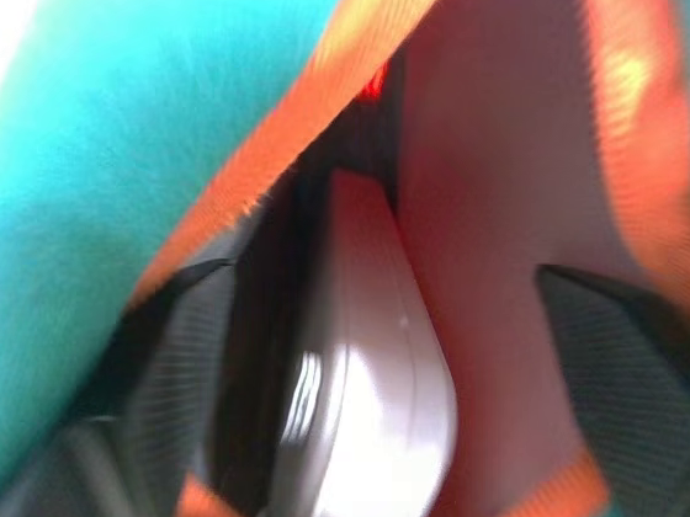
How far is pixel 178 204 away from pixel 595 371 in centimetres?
7.3

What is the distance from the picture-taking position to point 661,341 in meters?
0.069

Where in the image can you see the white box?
[372,405]

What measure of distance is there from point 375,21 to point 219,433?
0.283 ft

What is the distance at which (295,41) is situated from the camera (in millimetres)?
69

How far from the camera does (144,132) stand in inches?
2.48

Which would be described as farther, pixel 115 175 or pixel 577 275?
pixel 577 275

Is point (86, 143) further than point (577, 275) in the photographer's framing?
No

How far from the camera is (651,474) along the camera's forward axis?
0.226 ft

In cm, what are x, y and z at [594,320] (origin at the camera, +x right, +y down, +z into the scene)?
(4.2, 1.1, 8.2)

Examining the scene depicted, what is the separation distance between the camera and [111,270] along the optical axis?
2.52 inches

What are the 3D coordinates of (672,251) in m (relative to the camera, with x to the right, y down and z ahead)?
(0.052, -0.001, 0.076)

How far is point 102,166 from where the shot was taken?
0.203ft

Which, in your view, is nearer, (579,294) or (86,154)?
(86,154)

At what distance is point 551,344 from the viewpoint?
98mm

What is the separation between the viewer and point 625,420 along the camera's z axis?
0.244ft

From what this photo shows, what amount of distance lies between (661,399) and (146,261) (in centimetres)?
7.4

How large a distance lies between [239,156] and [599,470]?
0.081 metres
